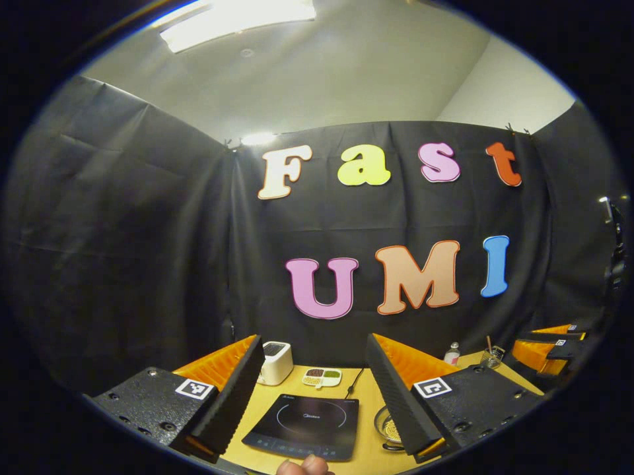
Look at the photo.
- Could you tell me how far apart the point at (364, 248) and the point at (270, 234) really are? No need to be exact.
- approximately 42cm
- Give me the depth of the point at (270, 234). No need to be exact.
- approximately 93cm
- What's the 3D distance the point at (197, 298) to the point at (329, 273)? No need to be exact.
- approximately 57cm
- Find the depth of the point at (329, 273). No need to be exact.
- approximately 82cm
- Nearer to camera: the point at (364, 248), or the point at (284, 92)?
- the point at (364, 248)
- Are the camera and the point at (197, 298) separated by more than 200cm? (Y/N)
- N
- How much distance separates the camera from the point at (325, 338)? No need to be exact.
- approximately 81cm
